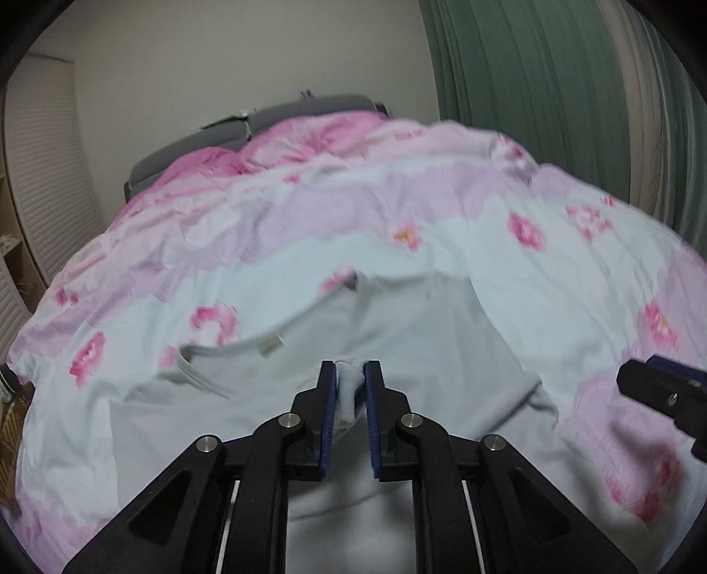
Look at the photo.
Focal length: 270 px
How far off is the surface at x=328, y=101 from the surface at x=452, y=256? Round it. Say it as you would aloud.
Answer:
one hundred eighty-one centimetres
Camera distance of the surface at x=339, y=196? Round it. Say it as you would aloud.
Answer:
thirty-five centimetres
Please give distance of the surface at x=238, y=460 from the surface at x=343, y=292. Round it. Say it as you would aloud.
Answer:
eighteen centimetres
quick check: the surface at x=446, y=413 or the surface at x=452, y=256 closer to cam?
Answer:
the surface at x=446, y=413
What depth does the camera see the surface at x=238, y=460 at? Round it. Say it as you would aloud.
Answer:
six centimetres
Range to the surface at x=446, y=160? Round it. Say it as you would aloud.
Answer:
forty-two centimetres
